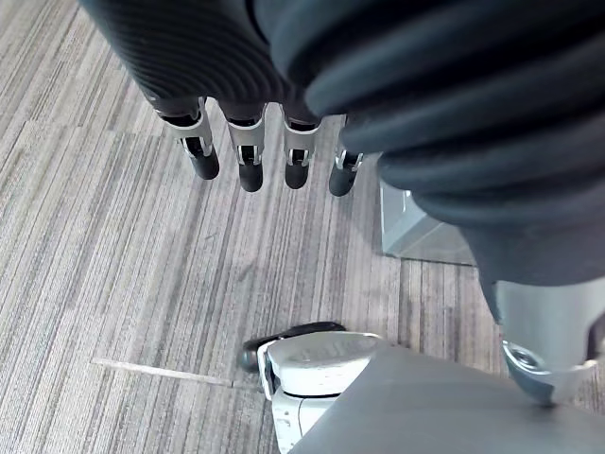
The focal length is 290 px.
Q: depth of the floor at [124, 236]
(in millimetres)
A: 523
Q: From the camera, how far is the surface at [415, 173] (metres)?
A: 0.094
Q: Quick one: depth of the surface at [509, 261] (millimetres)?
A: 106
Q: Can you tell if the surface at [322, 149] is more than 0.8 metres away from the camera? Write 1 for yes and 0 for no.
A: 0
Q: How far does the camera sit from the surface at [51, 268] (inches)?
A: 19.8
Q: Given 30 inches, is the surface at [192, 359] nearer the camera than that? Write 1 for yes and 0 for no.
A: 1
